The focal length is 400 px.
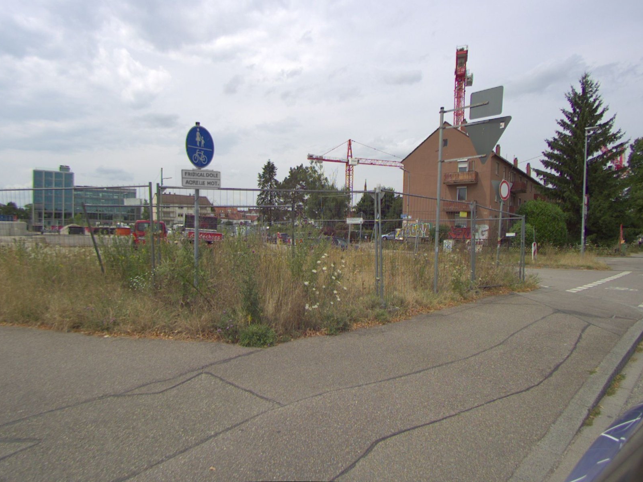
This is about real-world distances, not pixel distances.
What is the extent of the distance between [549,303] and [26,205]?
993 cm

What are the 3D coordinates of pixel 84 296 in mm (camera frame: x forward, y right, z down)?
(5892, -3642, 816)

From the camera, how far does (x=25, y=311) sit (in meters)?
5.29

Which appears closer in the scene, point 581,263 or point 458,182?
point 581,263

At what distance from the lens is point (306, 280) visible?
19.9ft

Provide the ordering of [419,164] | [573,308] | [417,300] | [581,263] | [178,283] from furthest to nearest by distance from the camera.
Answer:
[419,164], [581,263], [573,308], [417,300], [178,283]

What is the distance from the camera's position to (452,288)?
824cm

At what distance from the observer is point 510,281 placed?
33.4 ft

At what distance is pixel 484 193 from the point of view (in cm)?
4161

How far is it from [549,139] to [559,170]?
3545mm

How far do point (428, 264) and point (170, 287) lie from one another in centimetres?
558

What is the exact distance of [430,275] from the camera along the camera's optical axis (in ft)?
26.1

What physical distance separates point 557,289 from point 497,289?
2.92 m

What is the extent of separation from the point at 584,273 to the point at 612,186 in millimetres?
33534

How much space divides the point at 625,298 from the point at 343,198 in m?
52.8

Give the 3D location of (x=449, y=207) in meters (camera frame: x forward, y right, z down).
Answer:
(42.49, 13.18, -3.38)

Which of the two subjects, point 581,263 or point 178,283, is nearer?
point 178,283

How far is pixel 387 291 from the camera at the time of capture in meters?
7.31

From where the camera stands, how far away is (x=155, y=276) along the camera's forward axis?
18.9 feet

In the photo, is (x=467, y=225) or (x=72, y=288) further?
(x=467, y=225)

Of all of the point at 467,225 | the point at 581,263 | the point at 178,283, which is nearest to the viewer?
the point at 178,283

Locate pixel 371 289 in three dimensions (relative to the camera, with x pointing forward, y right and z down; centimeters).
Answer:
(655, 80, 75)

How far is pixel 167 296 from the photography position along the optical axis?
565cm
